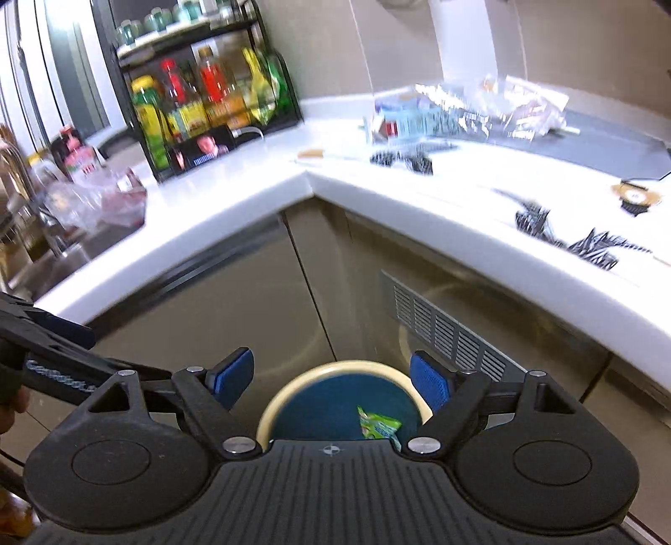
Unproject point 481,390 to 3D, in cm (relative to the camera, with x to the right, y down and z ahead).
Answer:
(4.3, 3.1, 7.9)

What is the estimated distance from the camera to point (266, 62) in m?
0.666

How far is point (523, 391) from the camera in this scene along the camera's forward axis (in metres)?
0.074

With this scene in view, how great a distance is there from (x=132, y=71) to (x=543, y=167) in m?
0.934

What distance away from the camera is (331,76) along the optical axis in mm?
597

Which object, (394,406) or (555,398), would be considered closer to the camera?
(555,398)

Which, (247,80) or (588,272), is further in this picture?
(247,80)

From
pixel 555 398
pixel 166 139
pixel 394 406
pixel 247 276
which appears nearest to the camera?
pixel 555 398

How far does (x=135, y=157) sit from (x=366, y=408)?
0.908 meters

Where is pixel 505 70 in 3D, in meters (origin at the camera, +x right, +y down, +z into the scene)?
(0.369, -0.448, 0.483)

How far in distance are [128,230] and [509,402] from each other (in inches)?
31.73

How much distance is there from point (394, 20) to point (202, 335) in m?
0.691

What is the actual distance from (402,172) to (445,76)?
51.6 centimetres

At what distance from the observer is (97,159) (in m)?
0.618

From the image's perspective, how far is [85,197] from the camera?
512mm

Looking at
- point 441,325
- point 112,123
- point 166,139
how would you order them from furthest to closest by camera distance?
point 112,123
point 166,139
point 441,325

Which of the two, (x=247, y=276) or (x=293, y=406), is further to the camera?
(x=293, y=406)

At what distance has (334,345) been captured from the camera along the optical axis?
23.44 inches

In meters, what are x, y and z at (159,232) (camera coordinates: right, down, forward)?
(-0.235, -0.065, 0.377)

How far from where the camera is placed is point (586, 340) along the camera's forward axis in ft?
0.561

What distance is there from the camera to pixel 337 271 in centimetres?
52.0

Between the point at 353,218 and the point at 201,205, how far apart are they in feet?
0.711

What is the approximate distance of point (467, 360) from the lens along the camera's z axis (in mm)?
333
